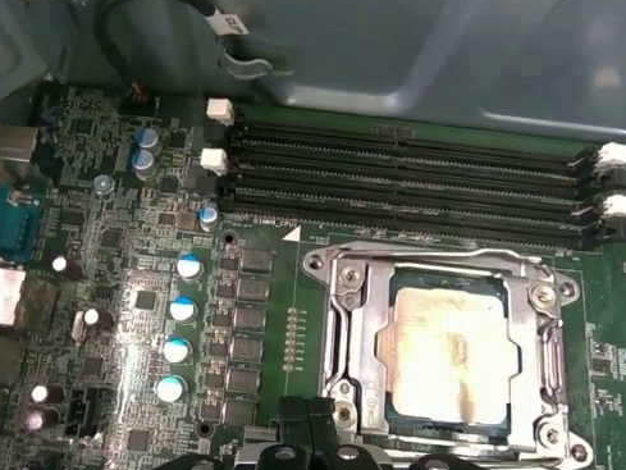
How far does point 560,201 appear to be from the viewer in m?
0.202

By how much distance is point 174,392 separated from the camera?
0.528ft

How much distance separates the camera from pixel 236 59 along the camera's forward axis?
17.9cm

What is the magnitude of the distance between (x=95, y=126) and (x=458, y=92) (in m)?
0.139

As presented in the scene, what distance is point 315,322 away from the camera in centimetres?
18.1

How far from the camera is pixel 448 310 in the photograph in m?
0.180

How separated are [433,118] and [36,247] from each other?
16.0 cm

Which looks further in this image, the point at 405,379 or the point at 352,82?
the point at 352,82

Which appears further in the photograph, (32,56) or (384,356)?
(384,356)

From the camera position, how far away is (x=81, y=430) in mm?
152

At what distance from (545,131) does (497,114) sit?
2.3 cm

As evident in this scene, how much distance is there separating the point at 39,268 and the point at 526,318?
173mm

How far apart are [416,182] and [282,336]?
0.078 m

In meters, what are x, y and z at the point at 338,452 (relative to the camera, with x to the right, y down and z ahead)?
(0.006, 0.050, 0.117)

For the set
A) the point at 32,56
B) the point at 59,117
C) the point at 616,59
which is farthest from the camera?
the point at 59,117

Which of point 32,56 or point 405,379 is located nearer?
point 32,56

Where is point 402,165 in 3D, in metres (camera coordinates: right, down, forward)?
(0.034, -0.027, 0.199)

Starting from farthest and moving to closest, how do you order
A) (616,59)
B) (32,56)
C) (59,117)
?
(59,117) → (616,59) → (32,56)

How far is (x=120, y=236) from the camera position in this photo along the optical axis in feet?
0.594

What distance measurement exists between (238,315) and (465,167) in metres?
0.105

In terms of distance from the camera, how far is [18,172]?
6.62 inches

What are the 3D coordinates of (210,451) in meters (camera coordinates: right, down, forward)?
(-0.034, 0.071, 0.166)

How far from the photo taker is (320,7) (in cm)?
15.6
